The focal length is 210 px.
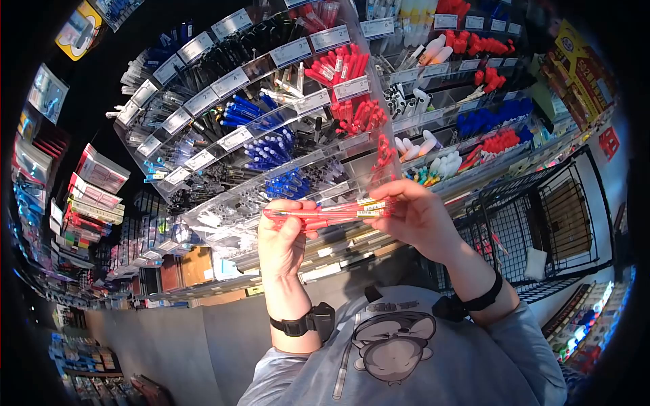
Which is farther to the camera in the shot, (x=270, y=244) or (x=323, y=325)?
(x=323, y=325)

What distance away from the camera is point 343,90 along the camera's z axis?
0.34 meters

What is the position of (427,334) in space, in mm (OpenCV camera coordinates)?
(152, 195, 244)

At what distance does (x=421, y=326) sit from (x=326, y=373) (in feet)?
0.56

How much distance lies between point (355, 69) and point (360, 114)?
0.09 meters

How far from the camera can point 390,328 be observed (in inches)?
12.13

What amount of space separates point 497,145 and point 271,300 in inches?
26.65

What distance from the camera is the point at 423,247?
210 millimetres

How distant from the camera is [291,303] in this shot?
295 millimetres

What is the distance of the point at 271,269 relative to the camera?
266mm

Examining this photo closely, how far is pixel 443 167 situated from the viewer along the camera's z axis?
45.4cm

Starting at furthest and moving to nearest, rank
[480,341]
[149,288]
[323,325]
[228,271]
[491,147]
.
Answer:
[149,288] > [228,271] > [491,147] > [323,325] > [480,341]

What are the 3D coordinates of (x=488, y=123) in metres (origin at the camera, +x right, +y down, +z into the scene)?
(0.398, -0.204, 0.365)

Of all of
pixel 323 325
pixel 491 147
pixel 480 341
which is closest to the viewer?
pixel 480 341

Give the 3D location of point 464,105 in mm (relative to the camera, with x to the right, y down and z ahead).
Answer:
(320, -234, 362)

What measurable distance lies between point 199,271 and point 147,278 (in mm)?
706

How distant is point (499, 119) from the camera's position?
373 millimetres

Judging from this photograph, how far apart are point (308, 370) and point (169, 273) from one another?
3.638 feet

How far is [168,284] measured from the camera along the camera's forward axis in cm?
88.5

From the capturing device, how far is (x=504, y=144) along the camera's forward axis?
42.5 centimetres

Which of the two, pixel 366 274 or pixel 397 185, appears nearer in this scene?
pixel 397 185

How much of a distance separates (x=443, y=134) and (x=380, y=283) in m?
1.11

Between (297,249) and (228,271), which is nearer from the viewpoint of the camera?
(297,249)
